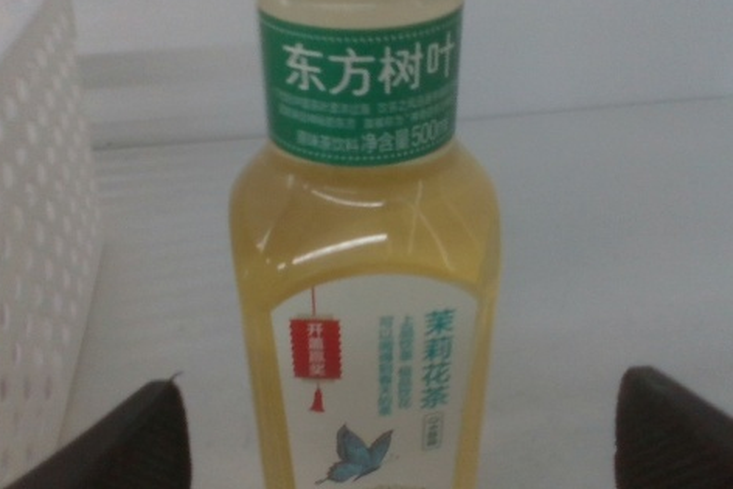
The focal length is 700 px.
> how much further does the gripper need to advance to be level with the bottle seen at (367, 215)
Round it.
0.03 m.
> Tell me how to nudge the arm so it's aiming right at the bottle seen at (367, 215). Round it.
Left: 0.01 m, up: 0.03 m.
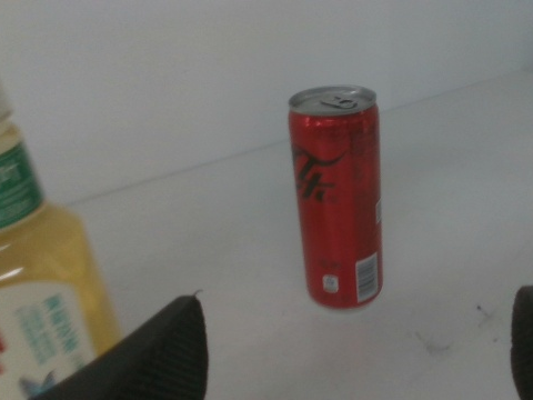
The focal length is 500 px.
> how much further does the gripper need to advance to be level with the red can seen at (334, 132)
Round it.
0.18 m.
